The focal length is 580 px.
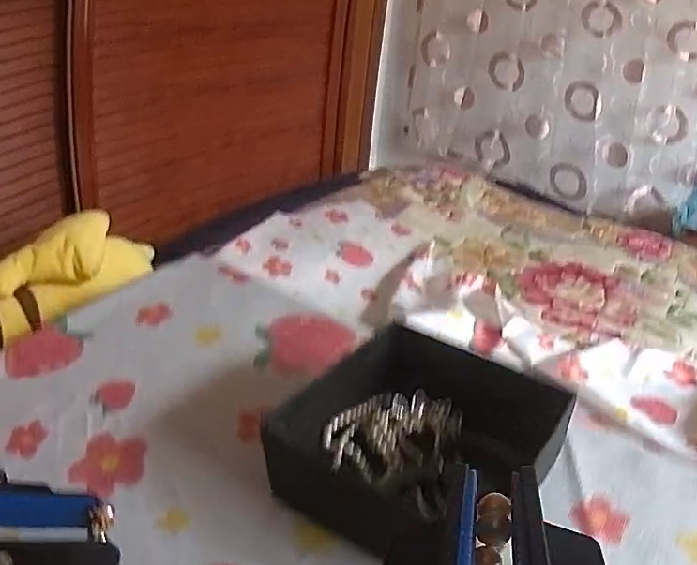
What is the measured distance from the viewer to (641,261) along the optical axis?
47.65 inches

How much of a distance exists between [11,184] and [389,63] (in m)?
1.814

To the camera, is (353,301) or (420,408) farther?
(353,301)

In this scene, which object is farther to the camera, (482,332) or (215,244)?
(215,244)

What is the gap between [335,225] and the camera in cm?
118.5

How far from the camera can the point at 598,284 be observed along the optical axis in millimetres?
1131

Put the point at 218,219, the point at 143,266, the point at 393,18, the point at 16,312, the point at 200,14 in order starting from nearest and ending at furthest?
the point at 16,312 → the point at 143,266 → the point at 200,14 → the point at 218,219 → the point at 393,18

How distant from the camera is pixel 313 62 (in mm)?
1329

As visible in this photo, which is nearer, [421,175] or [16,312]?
[16,312]

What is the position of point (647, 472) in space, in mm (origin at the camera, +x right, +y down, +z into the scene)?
(186, 121, 316)

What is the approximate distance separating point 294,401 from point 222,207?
3.326 feet

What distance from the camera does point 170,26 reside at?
38.35 inches

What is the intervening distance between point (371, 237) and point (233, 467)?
88.0 centimetres

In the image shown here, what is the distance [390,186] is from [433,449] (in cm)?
113.4

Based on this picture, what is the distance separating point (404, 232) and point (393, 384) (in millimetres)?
883

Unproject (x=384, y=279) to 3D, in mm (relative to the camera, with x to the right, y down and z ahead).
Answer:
(66, -5, 1081)

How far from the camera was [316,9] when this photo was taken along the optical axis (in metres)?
1.262

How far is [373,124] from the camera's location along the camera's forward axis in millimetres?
2490

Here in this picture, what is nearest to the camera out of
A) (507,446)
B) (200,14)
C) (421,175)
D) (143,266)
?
(507,446)

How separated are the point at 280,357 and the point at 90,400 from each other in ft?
0.488

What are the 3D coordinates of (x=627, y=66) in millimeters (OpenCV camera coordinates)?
(929, -794, 1765)

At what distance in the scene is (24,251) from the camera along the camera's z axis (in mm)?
669

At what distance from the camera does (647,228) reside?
1928 mm
